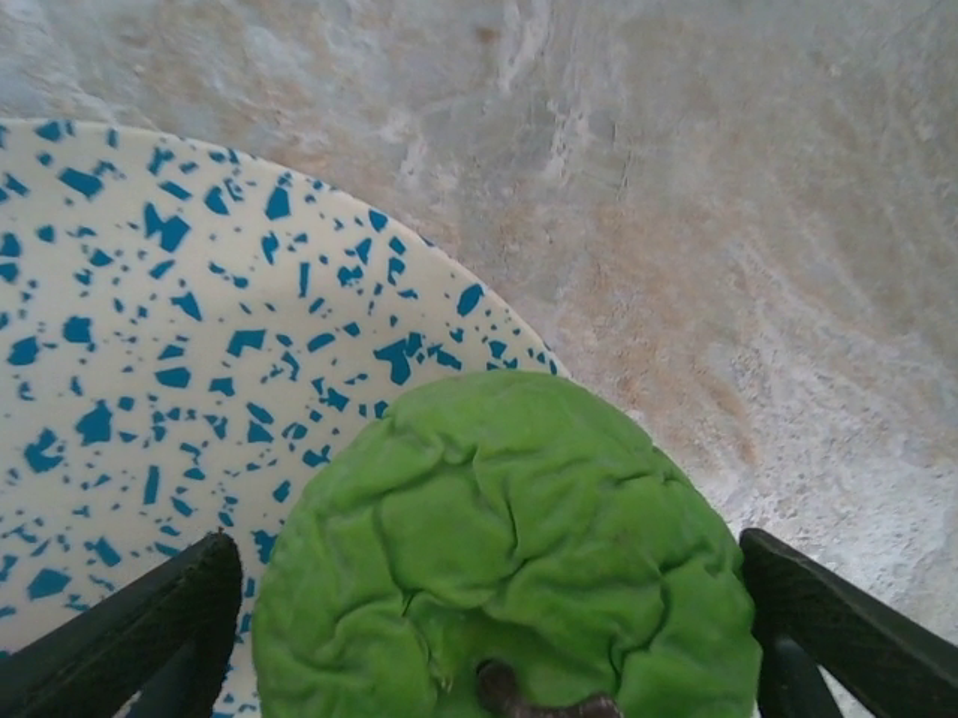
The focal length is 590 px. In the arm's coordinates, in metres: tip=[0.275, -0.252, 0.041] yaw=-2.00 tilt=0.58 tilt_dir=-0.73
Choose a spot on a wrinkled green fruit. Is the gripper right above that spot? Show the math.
Wrinkled green fruit: pixel (509, 554)
Where the gripper would land: (485, 563)
Gap right in the image ≈ -0.002 m
Gap up in the image ≈ 0.008 m
Image right, in the arm's axes = (cos(yaw), sin(yaw)) = (cos(-2.00), sin(-2.00)) = (-0.416, -0.909)
Image up, in the arm's axes = (-sin(yaw), cos(yaw)) = (0.909, -0.416)
Move = gap right × image right + gap up × image up = -0.002 × (-0.416, -0.909) + 0.008 × (0.909, -0.416) = (0.008, -0.002) m
New position = tip + move = (0.275, -0.252) + (0.008, -0.002) = (0.283, -0.254) m
Length of the move = √(0.008² + (-0.002)²) = 0.008 m
Lined up (within 0.02 m)? 0.008 < 0.02, so yes
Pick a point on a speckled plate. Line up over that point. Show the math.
Speckled plate: pixel (135, 344)
Where the gripper would land: (485, 563)
Gap right in the image ≈ -0.066 m
Gap up in the image ≈ 0.038 m
Image right, in the arm's axes = (cos(yaw), sin(yaw)) = (cos(-2.00), sin(-2.00)) = (-0.416, -0.909)
Image up, in the arm's axes = (-sin(yaw), cos(yaw)) = (0.909, -0.416)
Move = gap right × image right + gap up × image up = -0.066 × (-0.416, -0.909) + 0.038 × (0.909, -0.416) = (0.062, 0.044) m
New position = tip + move = (0.275, -0.252) + (0.062, 0.044) = (0.337, -0.208) m
Length of the move = √(0.062² + 0.044²) = 0.076 m
Already lined up (within 0.02 m)? 0.076 ≥ 0.02, so no
